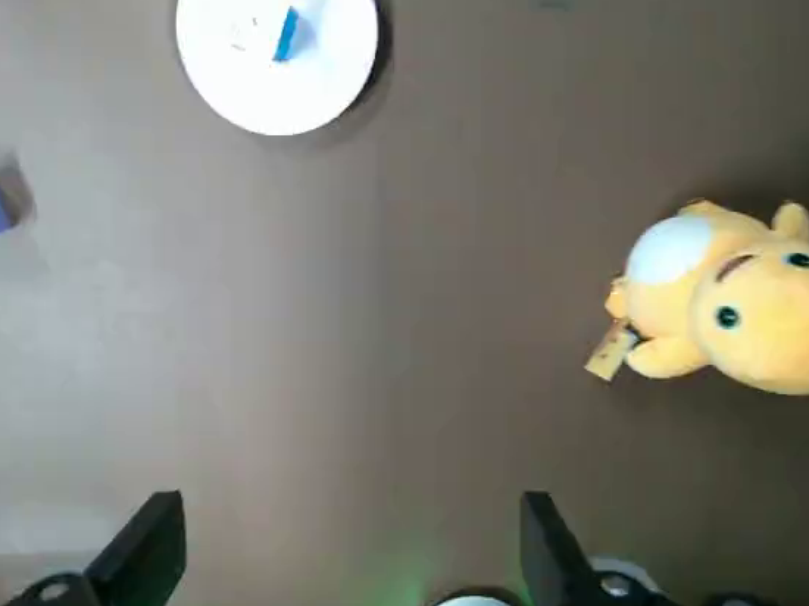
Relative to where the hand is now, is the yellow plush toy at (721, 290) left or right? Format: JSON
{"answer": "right"}

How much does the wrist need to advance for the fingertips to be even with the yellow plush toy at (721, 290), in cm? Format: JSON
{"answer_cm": 26.7}

